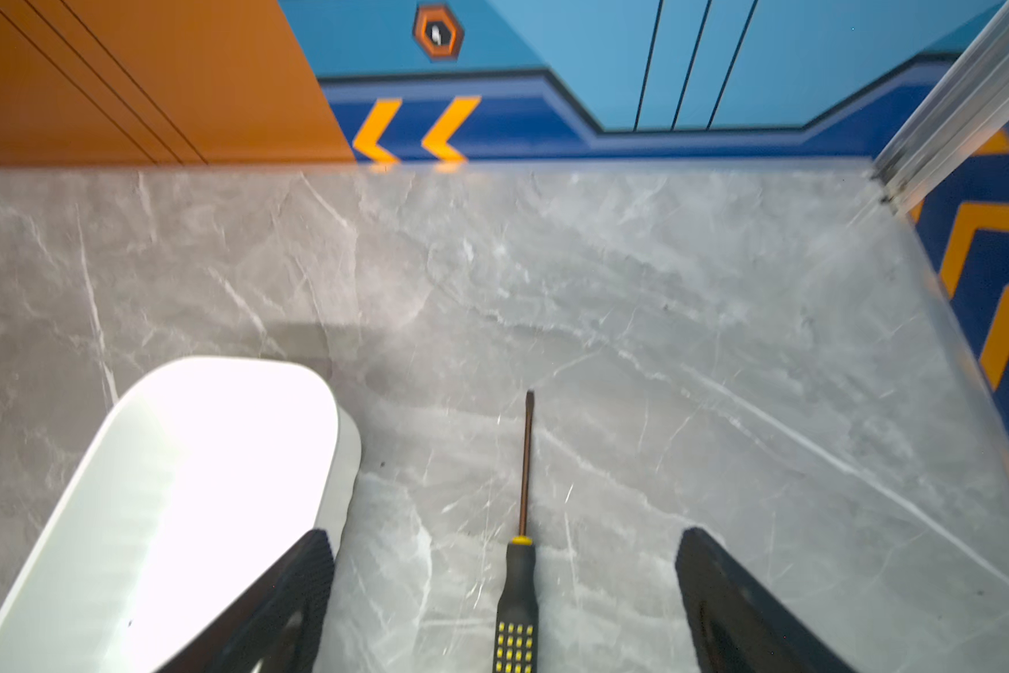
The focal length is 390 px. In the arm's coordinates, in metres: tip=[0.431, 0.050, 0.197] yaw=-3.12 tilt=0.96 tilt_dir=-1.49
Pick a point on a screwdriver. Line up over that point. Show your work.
Screwdriver: pixel (519, 590)
Going straight down, the gripper lands at: (541, 557)
Gap right in the image ~ -0.013 m
Gap up in the image ~ -0.016 m
Image right, in the arm's axes = (cos(yaw), sin(yaw)) = (cos(-3.12), sin(-3.12)) = (-1.000, -0.022)
Image up, in the arm's axes = (-sin(yaw), cos(yaw)) = (0.022, -1.000)
Move = gap right * image right + gap up * image up = -0.013 * (-1.000, -0.022) + (-0.016) * (0.022, -1.000) = (0.013, 0.016) m
New position = tip + move = (0.431, 0.050) + (0.013, 0.016) = (0.444, 0.066) m
Distance to move = sqrt(0.013**2 + 0.016**2) = 0.021 m
Lined up before moving (within 0.02 m)? 0.021 >= 0.02, so no
